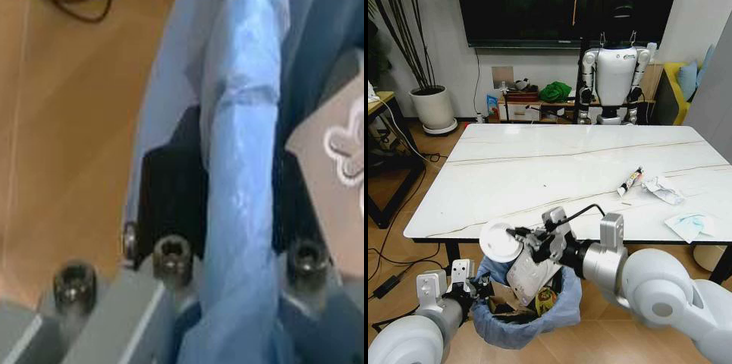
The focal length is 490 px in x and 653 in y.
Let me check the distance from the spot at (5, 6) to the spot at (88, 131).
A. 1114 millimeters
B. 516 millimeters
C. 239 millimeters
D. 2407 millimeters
C. 239 millimeters
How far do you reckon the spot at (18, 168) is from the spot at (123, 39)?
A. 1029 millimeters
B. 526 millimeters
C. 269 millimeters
C. 269 millimeters
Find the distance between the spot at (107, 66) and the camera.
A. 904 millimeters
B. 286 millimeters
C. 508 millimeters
A. 904 millimeters
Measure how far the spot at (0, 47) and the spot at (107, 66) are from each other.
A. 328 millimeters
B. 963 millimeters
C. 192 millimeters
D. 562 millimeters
C. 192 millimeters
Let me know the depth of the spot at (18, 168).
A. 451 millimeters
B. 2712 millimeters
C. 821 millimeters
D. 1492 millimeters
C. 821 millimeters
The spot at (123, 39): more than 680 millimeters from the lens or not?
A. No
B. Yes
B. Yes
